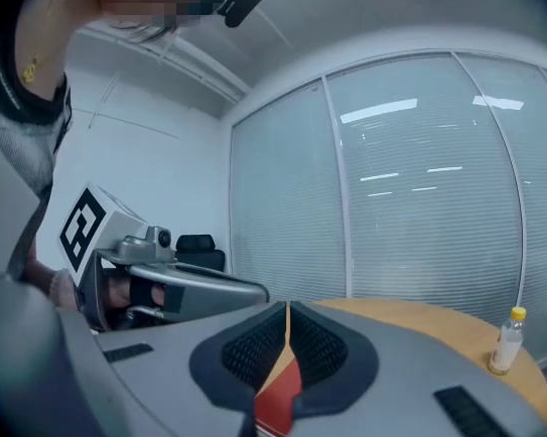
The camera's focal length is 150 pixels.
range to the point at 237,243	138.4 cm.
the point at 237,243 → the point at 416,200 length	138.2 cm.
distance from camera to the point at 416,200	60.5 cm.
